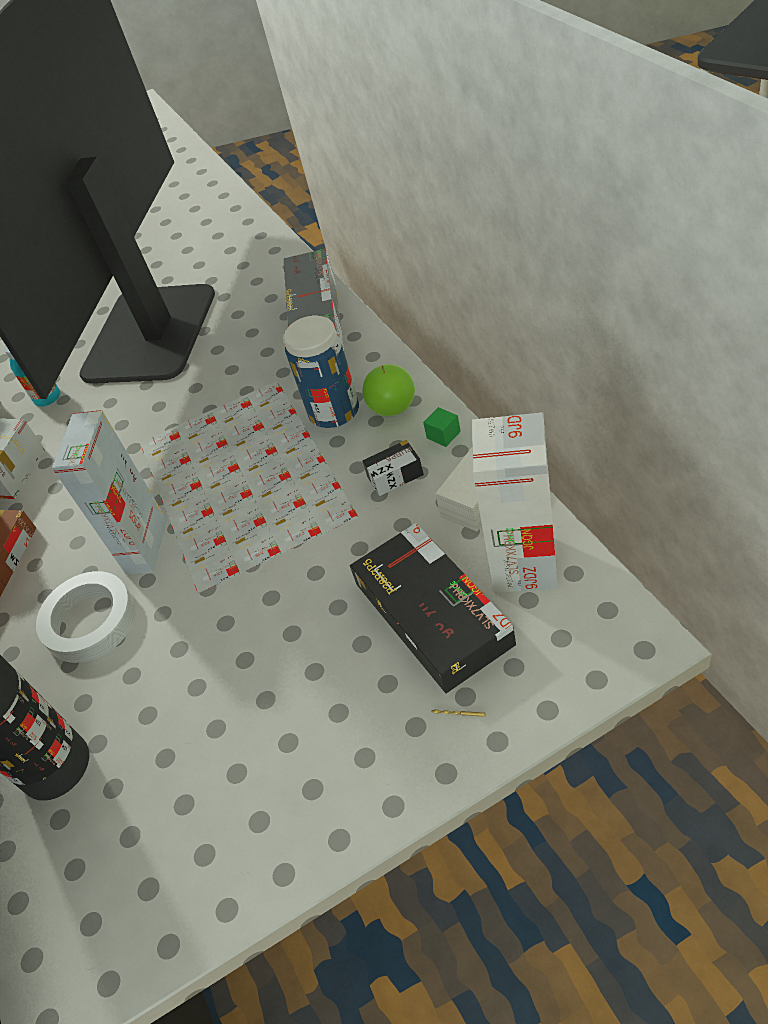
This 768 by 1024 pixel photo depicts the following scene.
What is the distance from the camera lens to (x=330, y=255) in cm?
249.1

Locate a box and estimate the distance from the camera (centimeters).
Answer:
(515, 501), 86.2 centimeters

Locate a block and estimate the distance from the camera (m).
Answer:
(442, 426), 1.116 m

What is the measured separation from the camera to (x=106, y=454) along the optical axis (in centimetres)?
100.3

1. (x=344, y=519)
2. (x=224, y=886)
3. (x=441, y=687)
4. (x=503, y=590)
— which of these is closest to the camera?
(x=224, y=886)

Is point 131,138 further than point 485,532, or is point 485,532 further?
point 131,138

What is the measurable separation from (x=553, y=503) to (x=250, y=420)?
0.440 metres

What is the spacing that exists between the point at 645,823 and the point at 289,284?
1043 millimetres

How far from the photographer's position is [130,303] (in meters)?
1.333

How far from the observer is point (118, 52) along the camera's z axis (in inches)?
51.93

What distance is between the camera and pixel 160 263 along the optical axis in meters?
1.540

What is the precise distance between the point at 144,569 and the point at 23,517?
0.640 feet

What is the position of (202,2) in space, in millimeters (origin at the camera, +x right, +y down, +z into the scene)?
(-600, -1684, 2995)

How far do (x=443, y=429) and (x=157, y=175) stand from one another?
68.7cm

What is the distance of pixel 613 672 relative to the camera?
895 mm

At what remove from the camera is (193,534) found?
1123mm

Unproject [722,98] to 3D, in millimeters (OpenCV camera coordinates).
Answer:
(344, -420, 920)

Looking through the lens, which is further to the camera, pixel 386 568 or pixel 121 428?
pixel 121 428

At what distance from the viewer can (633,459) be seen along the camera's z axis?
1.484m
